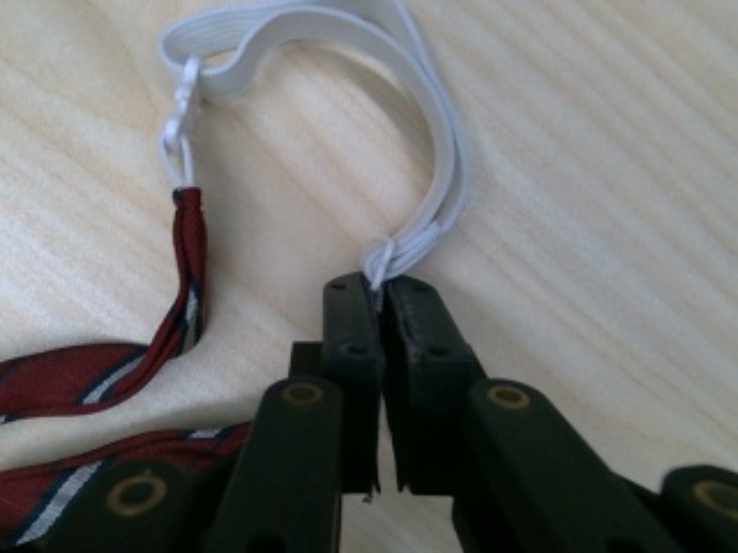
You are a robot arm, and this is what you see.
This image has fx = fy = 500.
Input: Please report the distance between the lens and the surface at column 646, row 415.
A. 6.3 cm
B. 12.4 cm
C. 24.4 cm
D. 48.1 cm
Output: B
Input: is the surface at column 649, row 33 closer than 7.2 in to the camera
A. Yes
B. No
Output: A
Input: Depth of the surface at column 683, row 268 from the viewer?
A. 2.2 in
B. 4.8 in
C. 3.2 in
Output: B
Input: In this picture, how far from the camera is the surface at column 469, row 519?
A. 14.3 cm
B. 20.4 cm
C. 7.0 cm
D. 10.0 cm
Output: C
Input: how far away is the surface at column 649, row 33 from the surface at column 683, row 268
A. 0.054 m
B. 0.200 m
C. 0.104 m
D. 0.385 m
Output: A
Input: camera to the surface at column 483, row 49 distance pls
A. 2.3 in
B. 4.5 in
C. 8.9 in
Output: B
